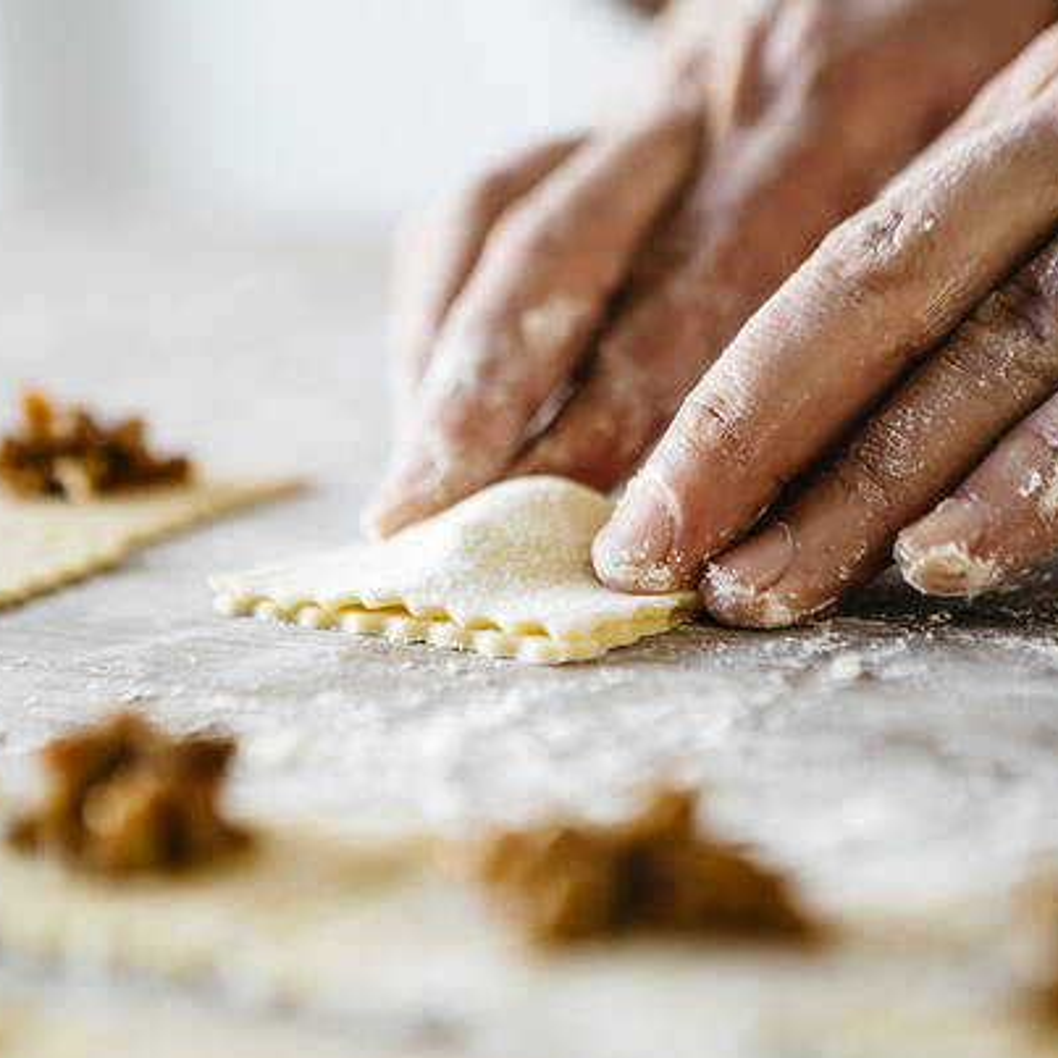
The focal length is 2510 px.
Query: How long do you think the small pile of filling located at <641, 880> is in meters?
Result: 0.033
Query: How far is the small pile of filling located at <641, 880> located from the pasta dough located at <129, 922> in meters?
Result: 0.052
